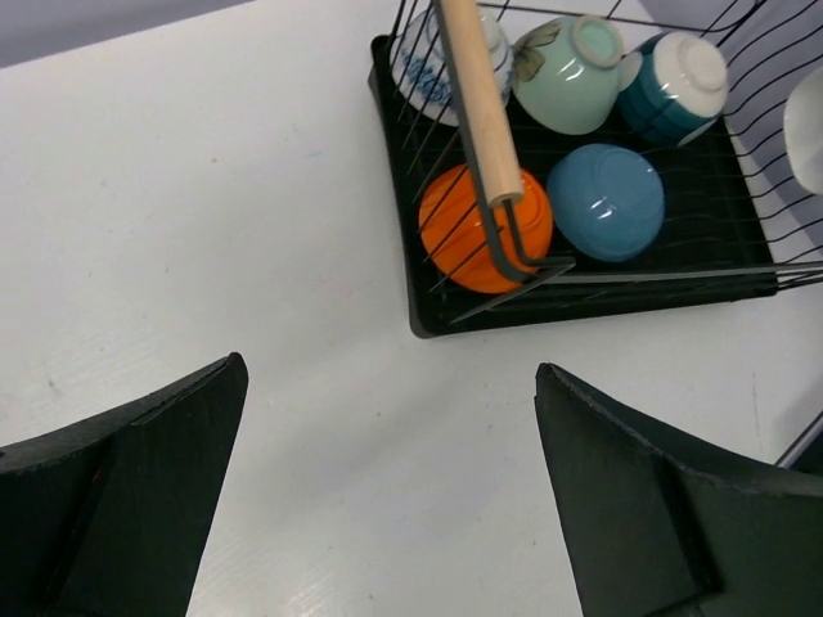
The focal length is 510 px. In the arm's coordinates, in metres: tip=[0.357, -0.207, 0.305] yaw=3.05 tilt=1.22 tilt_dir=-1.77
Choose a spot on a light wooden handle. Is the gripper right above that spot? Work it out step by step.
Light wooden handle: at (502, 179)
Where the gripper would land: (305, 439)
Error right in the image: about 0.064 m
Error up in the image: about 0.108 m
Image right, in the arm's axes = (cos(yaw), sin(yaw)) = (cos(3.05), sin(3.05)) = (-0.996, 0.091)
Image up, in the arm's axes = (-sin(yaw), cos(yaw)) = (-0.091, -0.996)
Move = error right * image right + error up * image up = 0.064 * (-0.996, 0.091) + 0.108 * (-0.091, -0.996) = (-0.074, -0.102) m
Target = tip + move = (0.357, -0.207) + (-0.074, -0.102) = (0.283, -0.309) m
Length of the move = sqrt((-0.074)^2 + (-0.102)^2) = 0.126 m
Lined up (within 0.02 m)? 0.126 >= 0.02, so no
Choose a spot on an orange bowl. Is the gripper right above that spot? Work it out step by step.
Orange bowl: at (453, 189)
Where the gripper would land: (305, 439)
Error right in the image: about 0.089 m
Error up in the image: about 0.186 m
Image right, in the arm's axes = (cos(yaw), sin(yaw)) = (cos(3.05), sin(3.05)) = (-0.996, 0.091)
Image up, in the arm's axes = (-sin(yaw), cos(yaw)) = (-0.091, -0.996)
Move = error right * image right + error up * image up = 0.089 * (-0.996, 0.091) + 0.186 * (-0.091, -0.996) = (-0.106, -0.177) m
Target = tip + move = (0.357, -0.207) + (-0.106, -0.177) = (0.251, -0.384) m
Length of the move = sqrt((-0.106)^2 + (-0.177)^2) = 0.206 m
Lined up (within 0.02 m)? 0.206 >= 0.02, so no
